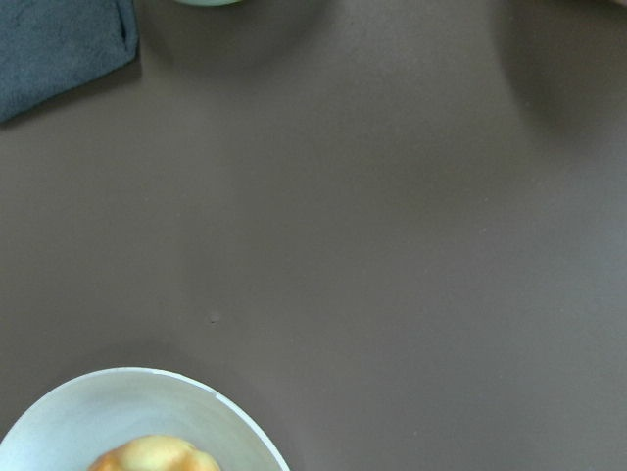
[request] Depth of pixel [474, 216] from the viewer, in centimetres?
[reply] about 24.4 cm
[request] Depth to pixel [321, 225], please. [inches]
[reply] about 10.3 in
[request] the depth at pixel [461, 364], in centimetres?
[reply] about 23.8 cm
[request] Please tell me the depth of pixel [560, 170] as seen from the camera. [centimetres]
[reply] about 23.7 cm
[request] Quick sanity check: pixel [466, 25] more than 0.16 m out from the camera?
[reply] yes
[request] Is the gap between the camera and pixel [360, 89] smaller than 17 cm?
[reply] no
